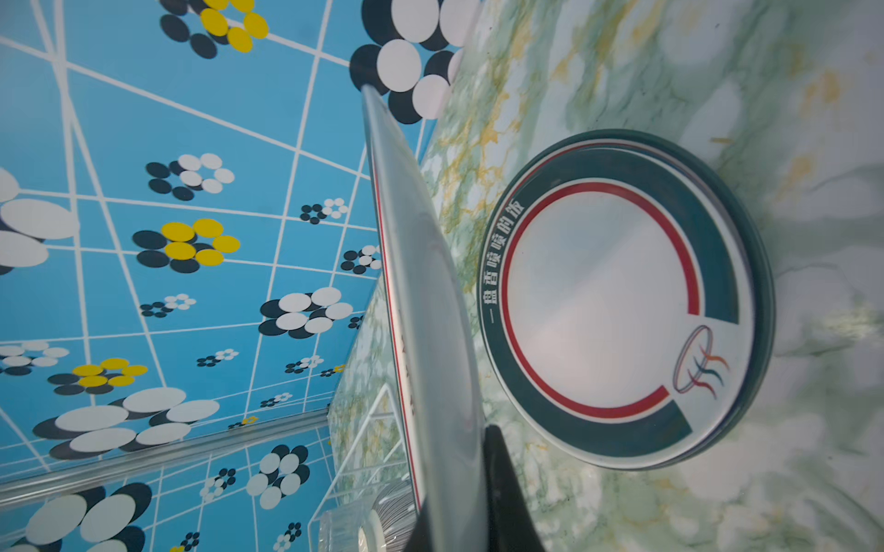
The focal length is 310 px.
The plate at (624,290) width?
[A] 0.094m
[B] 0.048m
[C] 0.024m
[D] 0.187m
D
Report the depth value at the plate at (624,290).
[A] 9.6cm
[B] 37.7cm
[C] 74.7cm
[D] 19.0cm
D
